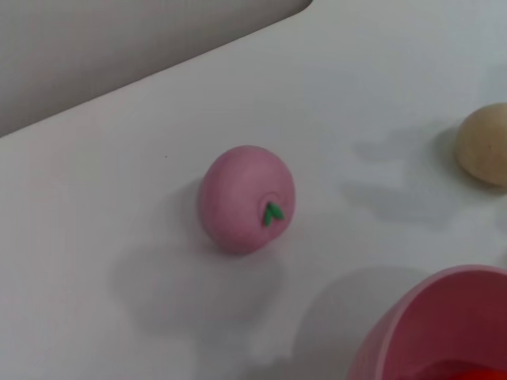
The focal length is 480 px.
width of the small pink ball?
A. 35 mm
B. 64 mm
B
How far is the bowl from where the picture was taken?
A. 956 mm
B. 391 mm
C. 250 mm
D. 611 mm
C
